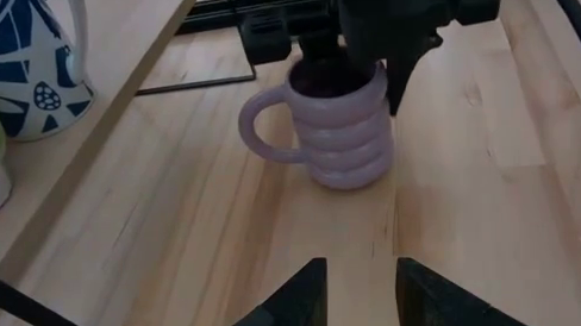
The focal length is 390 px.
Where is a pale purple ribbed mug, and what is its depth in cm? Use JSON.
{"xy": [342, 124], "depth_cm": 29.4}
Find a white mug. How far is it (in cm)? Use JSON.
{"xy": [13, 55], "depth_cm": 21.0}
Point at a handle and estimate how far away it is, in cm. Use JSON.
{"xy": [270, 96], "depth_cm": 30.2}
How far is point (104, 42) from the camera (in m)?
0.321
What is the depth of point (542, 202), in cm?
31.8
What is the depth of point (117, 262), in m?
0.362
